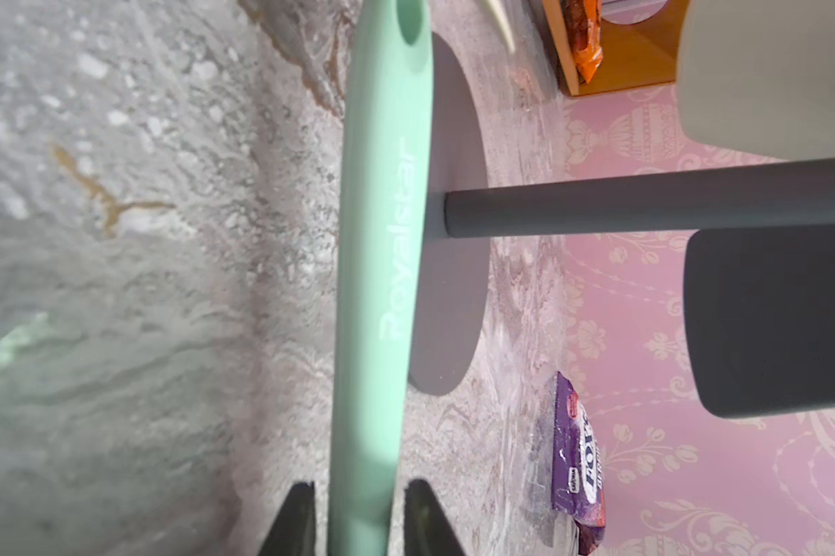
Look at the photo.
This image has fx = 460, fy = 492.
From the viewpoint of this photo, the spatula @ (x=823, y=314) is 18.0 cm away.
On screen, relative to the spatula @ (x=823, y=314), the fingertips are lower.
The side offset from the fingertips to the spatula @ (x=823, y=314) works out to 18.0 cm to the right.
